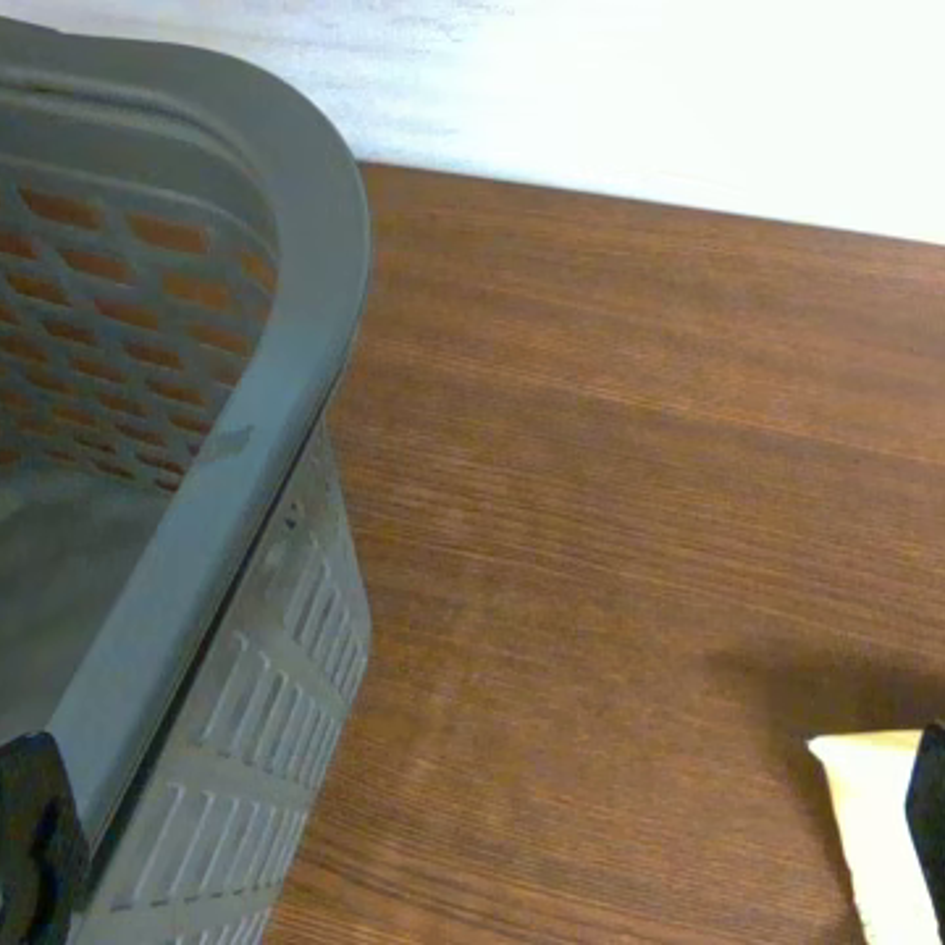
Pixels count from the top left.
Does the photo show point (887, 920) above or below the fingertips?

below

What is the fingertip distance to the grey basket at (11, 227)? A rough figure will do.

approx. 25 cm

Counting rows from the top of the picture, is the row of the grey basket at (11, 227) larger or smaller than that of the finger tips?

smaller

